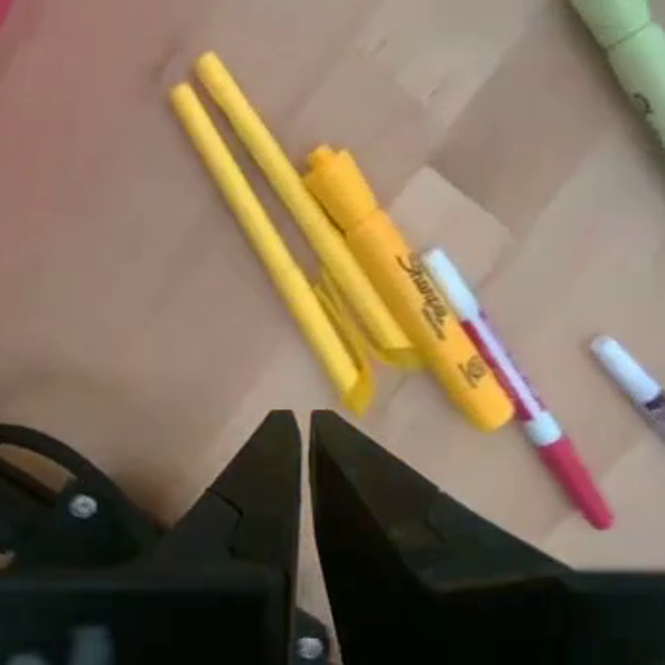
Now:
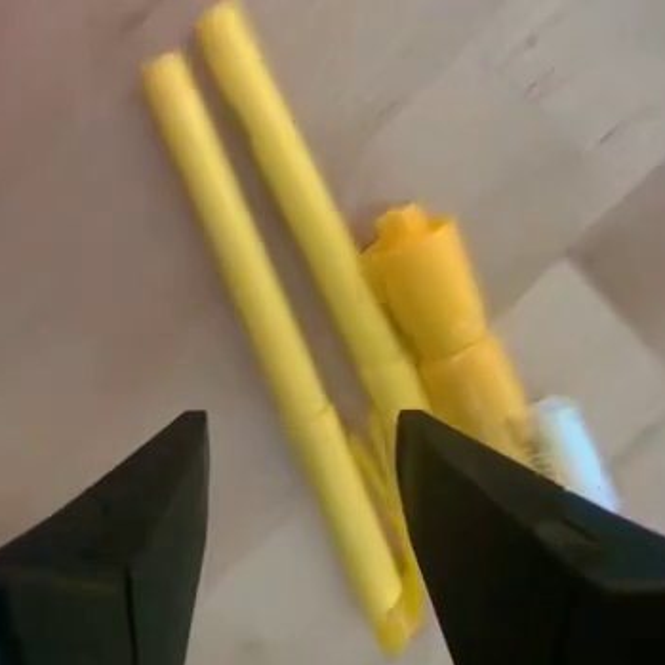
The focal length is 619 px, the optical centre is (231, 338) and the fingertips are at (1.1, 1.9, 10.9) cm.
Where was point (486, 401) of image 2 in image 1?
[384, 250]
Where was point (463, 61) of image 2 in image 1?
[346, 61]
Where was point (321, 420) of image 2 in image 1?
[291, 275]
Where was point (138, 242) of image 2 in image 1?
[176, 189]
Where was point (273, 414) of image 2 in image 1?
[265, 275]
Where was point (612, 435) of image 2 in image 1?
[472, 268]
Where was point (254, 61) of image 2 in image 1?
[228, 82]
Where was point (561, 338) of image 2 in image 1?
[430, 212]
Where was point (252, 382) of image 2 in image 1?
[250, 259]
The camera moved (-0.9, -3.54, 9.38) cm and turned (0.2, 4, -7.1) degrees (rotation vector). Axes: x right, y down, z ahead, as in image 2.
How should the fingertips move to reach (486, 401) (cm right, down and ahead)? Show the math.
Match in image 1: (384, 250)
Lens distortion: small
With the camera's turn undone = (384, 250) rotated by (-0.2, -4, 7.1) degrees = (348, 270)
Shift in x = 348 - 486 = -138 px
Pixels from centre = 348 - 231 = 117 px
Depth = (focal length * move right - pixels from centre * move ahead) / shift = (619 * (-0.9) - 117 * 9.38) / (-138) = (-557.1 - 1097.46) / (-138) = -1654.56 / (-138) = 12.0 cm
Right of the camera = (x - centre x) * depth / focal length = (486 - 231) * 12.0 / 619 = 4.9 cm
Down from the camera = (y - centre y) * depth / focal length = (401 - 338) * 12.0 / 619 = 1.2 cm
Offset = (right, down, depth) - fingertips = (4.9, 1.2, 12.0) - (1.1, 1.9, 10.9) = (3.8, -0.7, 1.1) cm
Between the fingers? maybe
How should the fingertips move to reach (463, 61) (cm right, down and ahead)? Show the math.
Match in image 1: (346, 61)
Lens distortion: small
With the camera's turn undone = (346, 61) rotated by (-0.2, -4, 7.1) degrees = (334, 80)
Shift in x = 334 - 463 = -129 px
Pixels from centre = 334 - 231 = 103 px
Depth = (focal length * move right - pixels from centre * move ahead) / shift = (619 * (-0.9) - 103 * 9.38) / (-129) = (-557.1 - 966.14) / (-129) = -1523.24 / (-129) = 11.8 cm
Right of the camera = (x - centre x) * depth / focal length = (463 - 231) * 11.8 / 619 = 4.4 cm
Down from the camera = (y - centre y) * depth / focal length = (61 - 338) * 11.8 / 619 = -5.3 cm
Offset = (right, down, depth) - fingertips = (4.4, -5.3, 11.8) - (1.1, 1.9, 10.9) = (3.3, -7.2, 0.9) cm
Between the fingers? no
